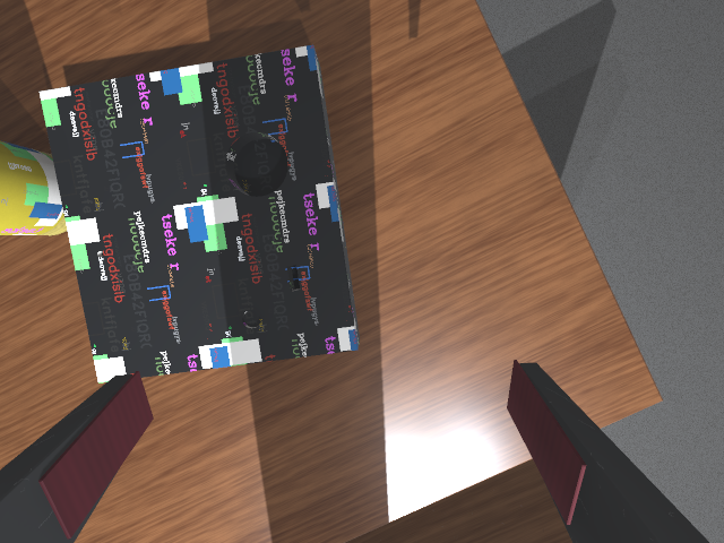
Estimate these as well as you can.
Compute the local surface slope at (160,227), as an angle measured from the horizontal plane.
0 degrees

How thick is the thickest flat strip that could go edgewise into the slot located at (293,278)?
0.007 m

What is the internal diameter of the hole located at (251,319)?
0.013 m

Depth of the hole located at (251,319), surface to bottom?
0.003 m

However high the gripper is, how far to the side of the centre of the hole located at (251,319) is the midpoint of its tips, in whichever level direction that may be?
0.076 m

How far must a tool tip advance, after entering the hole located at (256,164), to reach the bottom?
0.016 m

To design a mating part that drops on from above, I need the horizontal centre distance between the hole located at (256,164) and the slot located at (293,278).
0.080 m

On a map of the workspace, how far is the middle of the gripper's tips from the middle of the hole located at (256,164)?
0.112 m

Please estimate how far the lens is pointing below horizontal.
85 degrees

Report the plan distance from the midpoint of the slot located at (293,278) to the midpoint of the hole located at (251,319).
0.042 m

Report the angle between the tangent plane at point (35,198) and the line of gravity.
0 degrees

